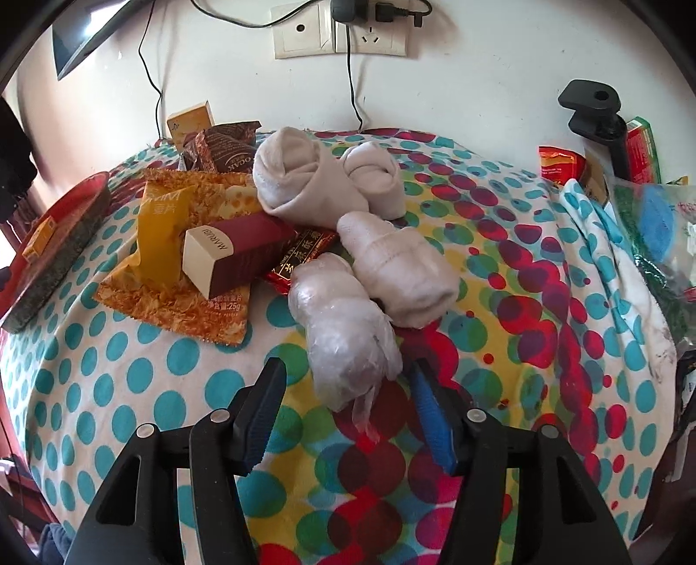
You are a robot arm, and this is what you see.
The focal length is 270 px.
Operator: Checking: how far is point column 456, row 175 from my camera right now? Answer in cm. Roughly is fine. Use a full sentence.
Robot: The camera sees point column 456, row 175 at a depth of 25 cm.
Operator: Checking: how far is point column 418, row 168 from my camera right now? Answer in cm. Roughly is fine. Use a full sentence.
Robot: The camera sees point column 418, row 168 at a depth of 25 cm.
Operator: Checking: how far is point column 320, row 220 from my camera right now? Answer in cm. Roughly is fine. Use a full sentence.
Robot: The camera sees point column 320, row 220 at a depth of 16 cm.
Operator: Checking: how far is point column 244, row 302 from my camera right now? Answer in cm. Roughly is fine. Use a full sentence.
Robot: The camera sees point column 244, row 302 at a depth of 15 cm.
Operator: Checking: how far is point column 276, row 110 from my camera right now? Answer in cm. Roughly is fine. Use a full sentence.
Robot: The camera sees point column 276, row 110 at a depth of 32 cm.
